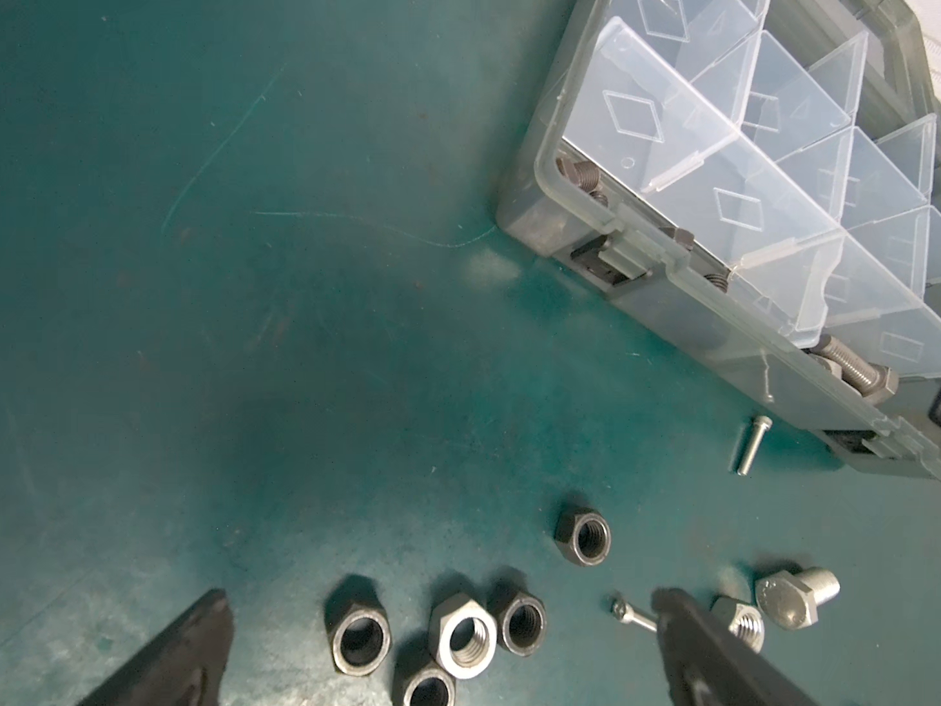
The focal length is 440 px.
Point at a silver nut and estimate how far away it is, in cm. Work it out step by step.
Pixel: (459, 616)
Endpoints: (433, 610), (489, 662)
Size in the image = sqrt((489 - 433)^2 + (662 - 610)^2) = 76 px
True size ≈ 2.8 cm
Depth = focal length * true size / size in the image = 440 * 2.8 / 76 = 16.2 cm
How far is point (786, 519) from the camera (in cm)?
25.5
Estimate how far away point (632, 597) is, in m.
0.207
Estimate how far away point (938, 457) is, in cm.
22.8
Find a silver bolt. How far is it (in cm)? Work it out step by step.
Pixel: (760, 420)
Endpoints: (737, 474), (765, 415)
Size in the image = sqrt((765 - 737)^2 + (474 - 415)^2) = 65 px
True size ≈ 3.7 cm
Depth = focal length * true size / size in the image = 440 * 3.7 / 65 = 25.0 cm
